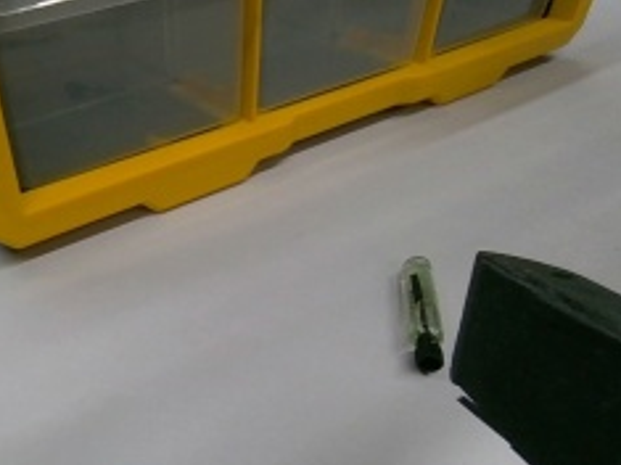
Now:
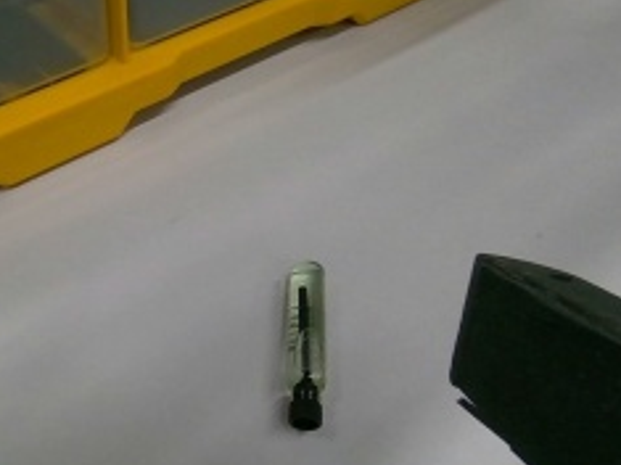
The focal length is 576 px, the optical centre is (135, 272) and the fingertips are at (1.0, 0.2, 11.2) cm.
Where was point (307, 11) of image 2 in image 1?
[394, 91]
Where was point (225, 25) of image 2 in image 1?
[330, 98]
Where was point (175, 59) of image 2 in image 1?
[292, 120]
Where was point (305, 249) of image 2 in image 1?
[410, 254]
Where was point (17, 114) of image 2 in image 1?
[170, 154]
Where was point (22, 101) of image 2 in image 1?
[172, 146]
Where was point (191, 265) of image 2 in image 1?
[315, 264]
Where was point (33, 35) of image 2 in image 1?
[174, 104]
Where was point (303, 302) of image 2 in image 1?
[415, 284]
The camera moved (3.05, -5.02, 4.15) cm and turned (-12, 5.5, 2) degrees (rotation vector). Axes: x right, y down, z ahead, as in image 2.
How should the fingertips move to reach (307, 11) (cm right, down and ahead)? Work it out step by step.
Same point in image 1: (394, 91)
Lens distortion: small
With the camera's turn undone = (394, 91) rotated by (12, -5.5, -2) degrees = (342, -52)
Shift in y = -52 - 11 = -63 px
Pixels from centre = -52 - 272 = -324 px
Depth = (focal length * move down - pixels from centre * move ahead) / shift = (576 * (-5.02) - (-324) * 4.15) / (-63) = (-2891.52 - (-1344.6)) / (-63) = -1546.92 / (-63) = 24.6 cm
Right of the camera = (x - centre x) * depth / focal length = (307 - 135) * 24.6 / 576 = 7.3 cm
Down from the camera = (y - centre y) * depth / focal length = (11 - 272) * 24.6 / 576 = -11.1 cm
Offset = (right, down, depth) - fingertips = (7.3, -11.1, 24.6) - (1.0, 0.2, 11.2) = (6.3, -11.3, 13.4) cm
Between the fingers? no
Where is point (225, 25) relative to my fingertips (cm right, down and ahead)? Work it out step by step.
Same point in image 1: (330, 98)
Lens distortion: small
With the camera's turn undone = (330, 98) rotated by (12, -5.5, -2) degrees = (276, -44)
Shift in y = -44 - 25 = -69 px
Pixels from centre = -44 - 272 = -316 px
Depth = (focal length * move down - pixels from centre * move ahead) / shift = (576 * (-5.02) - (-316) * 4.15) / (-69) = (-2891.52 - (-1311.4)) / (-69) = -1580.12 / (-69) = 22.9 cm
Right of the camera = (x - centre x) * depth / focal length = (225 - 135) * 22.9 / 576 = 3.6 cm
Down from the camera = (y - centre y) * depth / focal length = (25 - 272) * 22.9 / 576 = -9.8 cm
Offset = (right, down, depth) - fingertips = (3.6, -9.8, 22.9) - (1.0, 0.2, 11.2) = (2.6, -10.0, 11.7) cm
Between the fingers? no
